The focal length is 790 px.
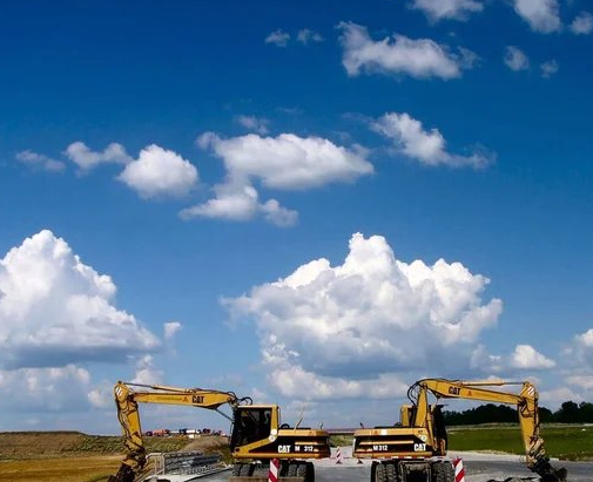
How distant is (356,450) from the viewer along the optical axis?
26808 mm

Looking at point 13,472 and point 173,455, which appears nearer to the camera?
point 173,455

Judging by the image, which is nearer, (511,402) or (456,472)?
(456,472)

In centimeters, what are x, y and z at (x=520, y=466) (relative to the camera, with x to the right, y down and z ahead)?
(1251, 1259, 4354)

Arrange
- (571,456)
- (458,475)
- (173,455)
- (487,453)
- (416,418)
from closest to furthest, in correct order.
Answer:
1. (458,475)
2. (416,418)
3. (173,455)
4. (571,456)
5. (487,453)

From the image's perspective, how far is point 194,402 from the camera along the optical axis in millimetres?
28854

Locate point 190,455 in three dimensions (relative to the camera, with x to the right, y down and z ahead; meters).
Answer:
(-5.94, 12.10, 44.40)

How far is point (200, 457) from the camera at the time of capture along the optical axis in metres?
43.6

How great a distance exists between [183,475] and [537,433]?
18.3 m

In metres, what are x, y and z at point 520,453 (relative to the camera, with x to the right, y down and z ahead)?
(19.33, 18.34, 67.31)

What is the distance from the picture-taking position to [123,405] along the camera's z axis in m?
27.9

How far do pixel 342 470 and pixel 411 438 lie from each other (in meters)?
18.4

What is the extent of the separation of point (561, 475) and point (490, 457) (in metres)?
28.7

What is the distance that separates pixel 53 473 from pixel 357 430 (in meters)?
30.0

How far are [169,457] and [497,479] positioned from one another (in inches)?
666

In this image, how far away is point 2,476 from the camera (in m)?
48.8

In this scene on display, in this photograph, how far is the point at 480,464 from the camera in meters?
44.6

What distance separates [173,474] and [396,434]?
16724 millimetres

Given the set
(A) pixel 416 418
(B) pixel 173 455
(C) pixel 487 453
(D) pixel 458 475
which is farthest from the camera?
(C) pixel 487 453

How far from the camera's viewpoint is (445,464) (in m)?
25.8

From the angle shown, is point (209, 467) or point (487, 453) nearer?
point (209, 467)

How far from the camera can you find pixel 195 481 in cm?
3576

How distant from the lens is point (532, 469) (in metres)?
28.4
